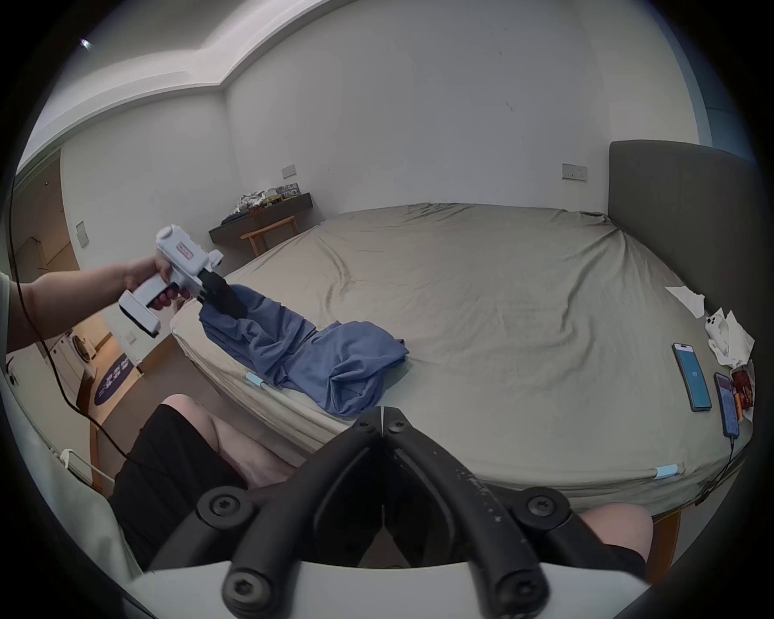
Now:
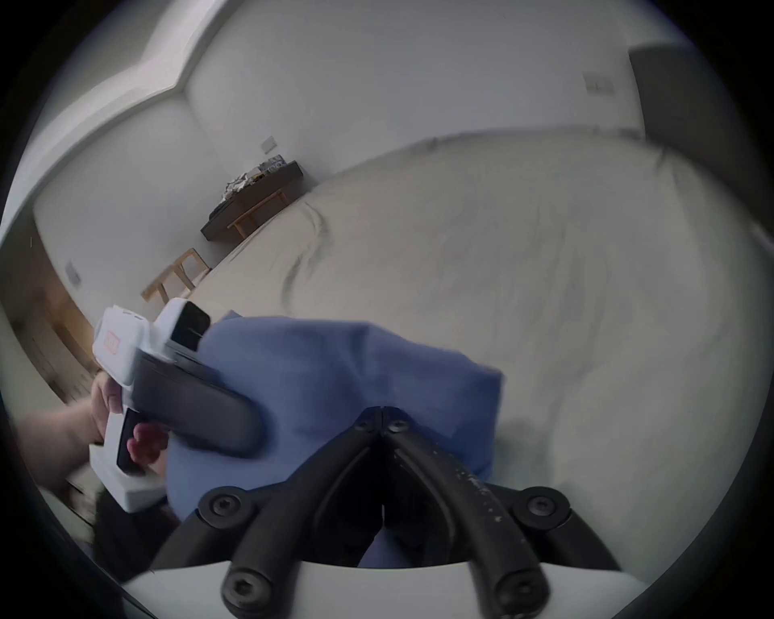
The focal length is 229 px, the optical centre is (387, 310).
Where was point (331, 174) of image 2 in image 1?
[338, 213]
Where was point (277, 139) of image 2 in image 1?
[297, 169]
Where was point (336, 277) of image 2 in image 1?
[360, 304]
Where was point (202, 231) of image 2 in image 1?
[210, 232]
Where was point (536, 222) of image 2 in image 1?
[469, 290]
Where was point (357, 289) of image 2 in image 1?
[374, 312]
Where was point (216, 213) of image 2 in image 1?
[230, 221]
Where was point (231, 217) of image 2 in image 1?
[245, 229]
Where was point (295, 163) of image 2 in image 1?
[308, 195]
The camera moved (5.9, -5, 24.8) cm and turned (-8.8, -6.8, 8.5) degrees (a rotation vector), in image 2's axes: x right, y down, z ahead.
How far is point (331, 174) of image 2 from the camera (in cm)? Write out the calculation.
In image 1: (338, 213)
Lens distortion: too large to triangulate
Estimated depth ≈ 143.7 cm
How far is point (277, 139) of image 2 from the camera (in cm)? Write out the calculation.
In image 1: (297, 169)
Lens distortion: too large to triangulate
Estimated depth ≈ 130.2 cm
